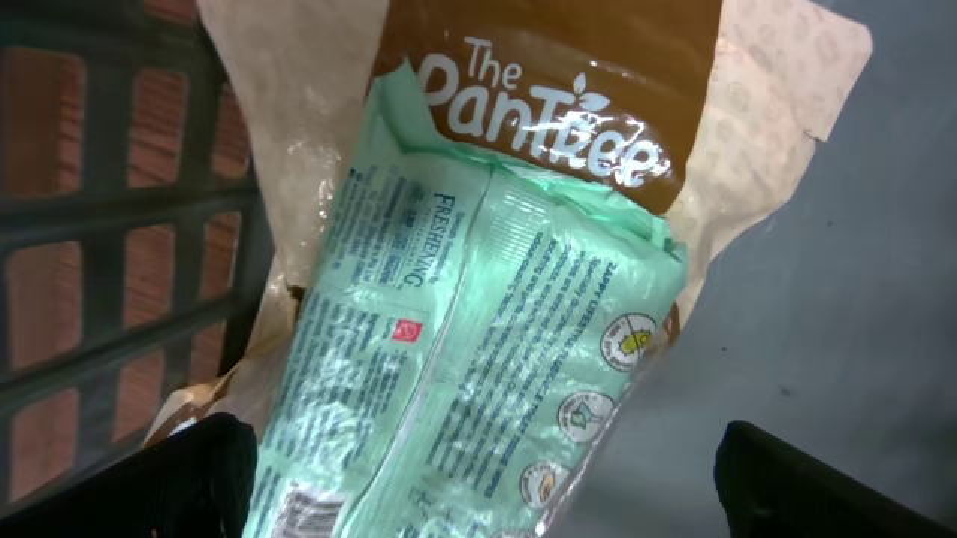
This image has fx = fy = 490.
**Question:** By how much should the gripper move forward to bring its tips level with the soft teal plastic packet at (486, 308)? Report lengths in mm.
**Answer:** ~14 millimetres

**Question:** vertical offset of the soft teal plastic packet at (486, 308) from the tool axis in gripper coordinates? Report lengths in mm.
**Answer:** up by 22 millimetres

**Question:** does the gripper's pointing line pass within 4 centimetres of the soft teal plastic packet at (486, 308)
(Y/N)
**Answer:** Y

